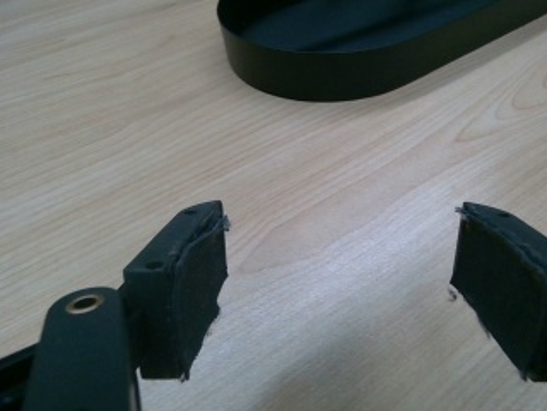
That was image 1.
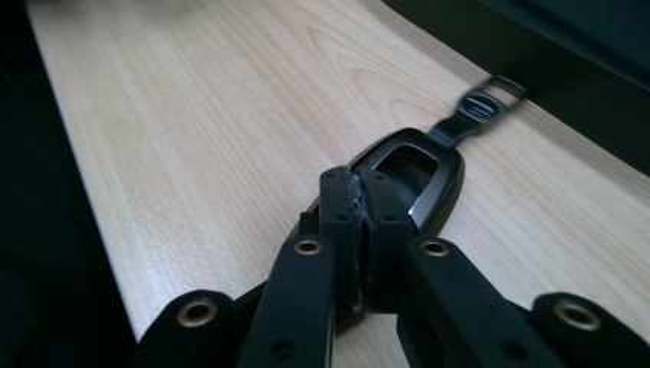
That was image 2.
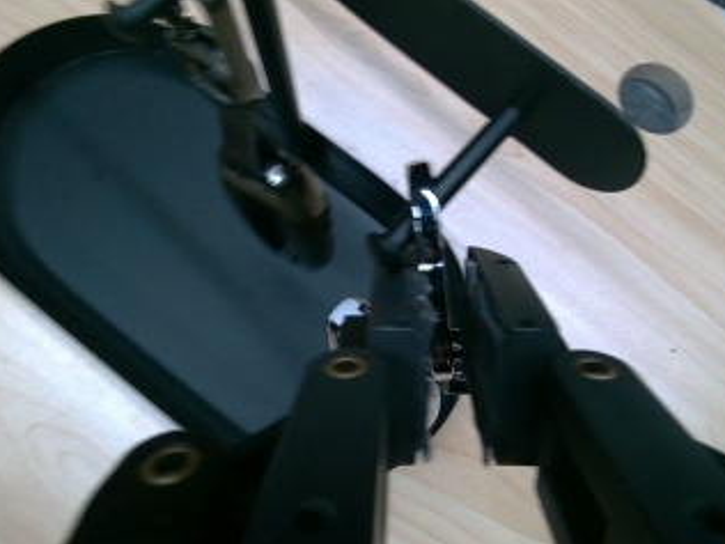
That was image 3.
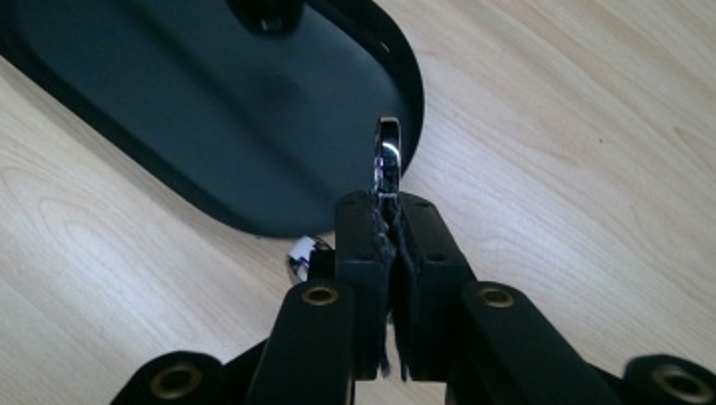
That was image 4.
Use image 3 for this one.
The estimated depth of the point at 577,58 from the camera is 31 centimetres.
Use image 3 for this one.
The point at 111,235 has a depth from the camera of 28 centimetres.
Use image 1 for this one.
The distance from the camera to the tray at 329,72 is 21 centimetres.
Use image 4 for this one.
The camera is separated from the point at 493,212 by 27 centimetres.
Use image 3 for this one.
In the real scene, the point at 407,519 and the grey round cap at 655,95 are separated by 29 centimetres, point to point.
